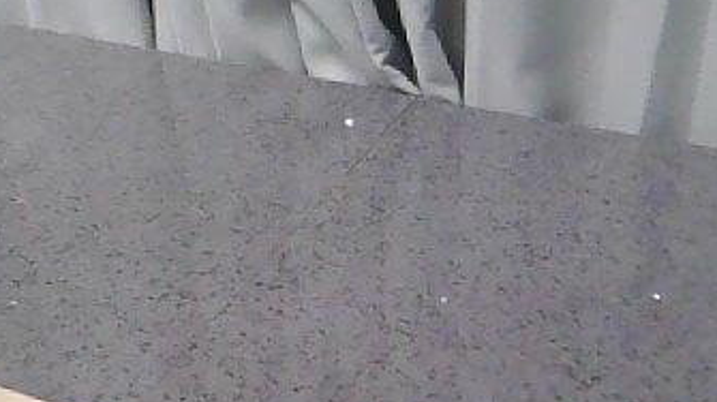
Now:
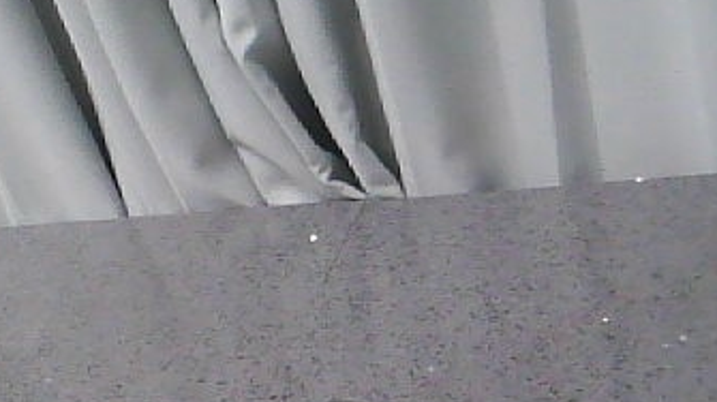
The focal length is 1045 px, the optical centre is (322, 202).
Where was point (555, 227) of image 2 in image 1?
[622, 179]
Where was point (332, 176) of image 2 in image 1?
[388, 60]
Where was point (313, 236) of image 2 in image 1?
[349, 120]
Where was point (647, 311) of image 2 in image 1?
[707, 299]
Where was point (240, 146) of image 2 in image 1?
[295, 1]
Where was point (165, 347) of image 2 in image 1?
[156, 198]
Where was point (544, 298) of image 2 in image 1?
[591, 254]
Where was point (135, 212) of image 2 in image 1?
[164, 46]
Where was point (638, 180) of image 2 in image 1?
out of view
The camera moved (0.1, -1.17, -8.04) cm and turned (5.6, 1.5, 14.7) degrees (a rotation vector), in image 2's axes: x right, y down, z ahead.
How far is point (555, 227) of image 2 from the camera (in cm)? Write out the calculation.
In image 1: (622, 179)
Lens distortion: small
Corrected for the turn = (622, 179) rotated by (-5.6, -1.5, -14.7) degrees = (590, 209)
Shift in x = 590 - 555 = 35 px
Pixels from centre = 590 - 322 = 268 px
Depth = (focal length · move right - pixels from centre · move ahead) / shift = (1045 · 0.1 - 268 · (-8.04)) / 35 = (104.5 - (-2154.72)) / 35 = 2259.22 / 35 = 64.5 cm
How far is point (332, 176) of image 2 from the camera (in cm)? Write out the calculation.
In image 1: (388, 60)
Lens distortion: small
Corrected for the turn = (388, 60) rotated by (-5.6, -1.5, -14.7) degrees = (336, 154)
Shift in y = 154 - 176 = -22 px
Pixels from centre = 154 - 202 = -48 px
Depth = (focal length · move down - pixels from centre · move ahead) / shift = (1045 · (-1.17) - (-48) · (-8.04)) / (-22) = (-1222.65 - 385.92) / (-22) = -1608.57 / (-22) = 73.1 cm
